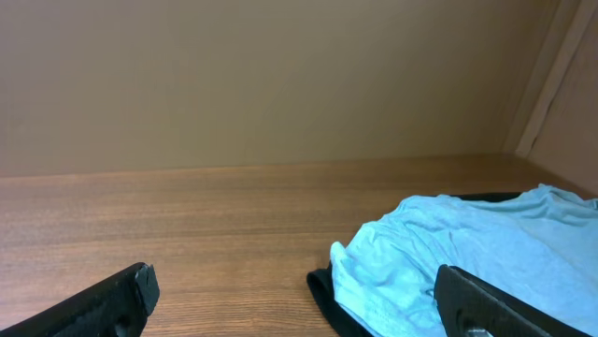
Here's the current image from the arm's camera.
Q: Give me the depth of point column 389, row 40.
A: ~0.538 m
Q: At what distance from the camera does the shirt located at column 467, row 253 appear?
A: ~0.371 m
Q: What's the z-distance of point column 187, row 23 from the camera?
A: ~0.498 m
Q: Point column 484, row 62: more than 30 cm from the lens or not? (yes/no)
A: Yes
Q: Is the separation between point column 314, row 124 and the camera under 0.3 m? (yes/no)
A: No
